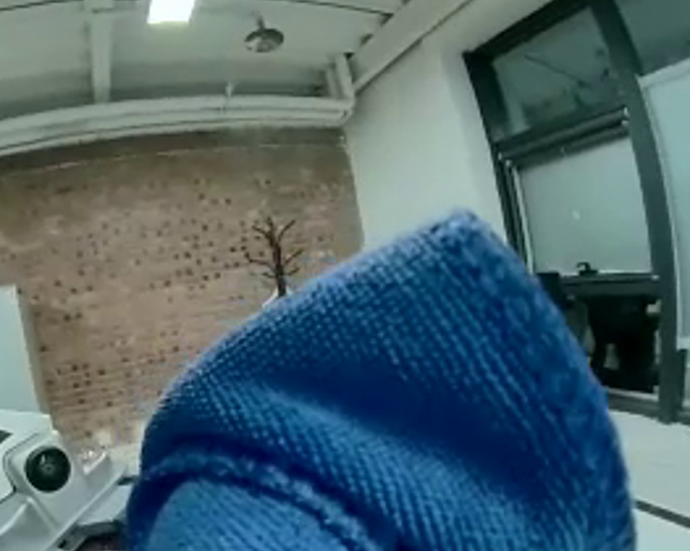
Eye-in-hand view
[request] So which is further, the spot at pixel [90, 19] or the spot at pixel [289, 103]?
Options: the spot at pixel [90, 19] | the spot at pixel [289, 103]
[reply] the spot at pixel [289, 103]
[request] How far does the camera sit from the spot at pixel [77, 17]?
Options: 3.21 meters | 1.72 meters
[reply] 1.72 meters
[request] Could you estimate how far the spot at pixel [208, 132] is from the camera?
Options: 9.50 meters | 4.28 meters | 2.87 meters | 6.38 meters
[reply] 2.87 meters
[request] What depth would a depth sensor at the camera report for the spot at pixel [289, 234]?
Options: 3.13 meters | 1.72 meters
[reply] 3.13 meters
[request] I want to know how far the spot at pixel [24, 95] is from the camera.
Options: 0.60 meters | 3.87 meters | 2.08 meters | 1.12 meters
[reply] 2.08 meters
